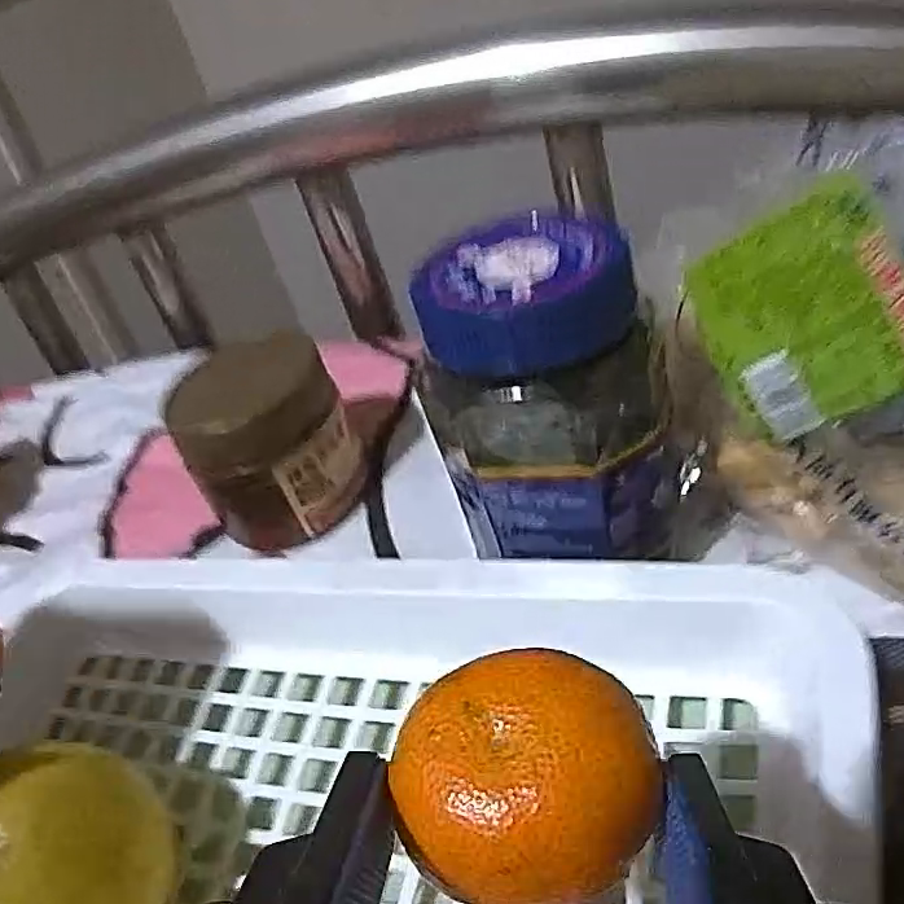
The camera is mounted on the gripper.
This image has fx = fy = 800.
Operator: Verify: width of the blue-lidded jar seen at (545, 391) > 3.1 cm?
a: No
b: Yes
Robot: b
Operator: Roughly how long would you say the blue-lidded jar seen at (545, 391) is?
a: 4.9 cm
b: 10.5 cm
Robot: b
Operator: Let me know the depth of the white slotted tray seen at (236, 684).
a: 26.8 cm
b: 17.1 cm
Robot: a
